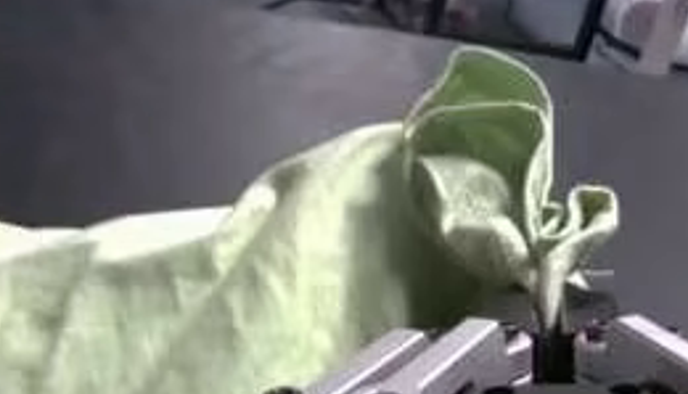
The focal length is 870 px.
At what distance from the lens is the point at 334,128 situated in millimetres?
492

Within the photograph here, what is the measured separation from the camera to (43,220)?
0.386 meters

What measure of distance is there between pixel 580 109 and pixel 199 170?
0.894 feet

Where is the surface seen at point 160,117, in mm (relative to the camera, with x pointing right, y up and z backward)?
(-91, 42, -466)

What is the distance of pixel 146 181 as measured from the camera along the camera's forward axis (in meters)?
0.423

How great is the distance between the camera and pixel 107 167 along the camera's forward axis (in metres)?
0.425

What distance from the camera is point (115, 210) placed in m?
0.401

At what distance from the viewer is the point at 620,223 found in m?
0.470

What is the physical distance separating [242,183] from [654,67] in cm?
161.3

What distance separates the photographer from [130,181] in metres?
0.420

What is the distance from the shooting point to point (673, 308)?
0.415 metres

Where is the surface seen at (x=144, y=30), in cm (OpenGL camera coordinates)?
(-11.7, 10.0, -54.1)

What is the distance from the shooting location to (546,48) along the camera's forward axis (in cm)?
271.6

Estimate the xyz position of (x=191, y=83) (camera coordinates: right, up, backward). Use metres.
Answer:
(-0.082, 0.064, -0.503)
